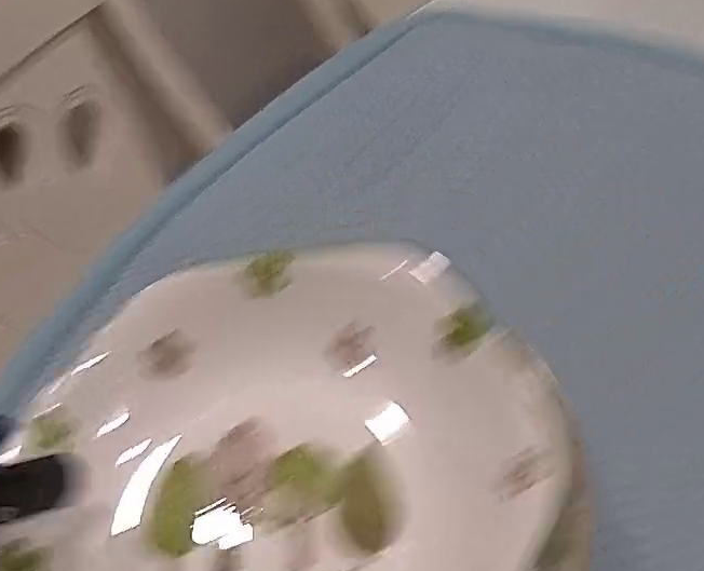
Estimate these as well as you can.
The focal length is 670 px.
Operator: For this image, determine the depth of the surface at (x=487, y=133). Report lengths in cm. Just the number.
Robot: 36.2
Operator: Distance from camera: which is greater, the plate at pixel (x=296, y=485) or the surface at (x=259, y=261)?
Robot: surface at (x=259, y=261)
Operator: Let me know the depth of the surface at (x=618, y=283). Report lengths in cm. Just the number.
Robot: 26.4
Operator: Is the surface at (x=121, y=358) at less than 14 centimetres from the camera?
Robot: No
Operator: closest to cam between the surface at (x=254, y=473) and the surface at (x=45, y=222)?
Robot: surface at (x=254, y=473)
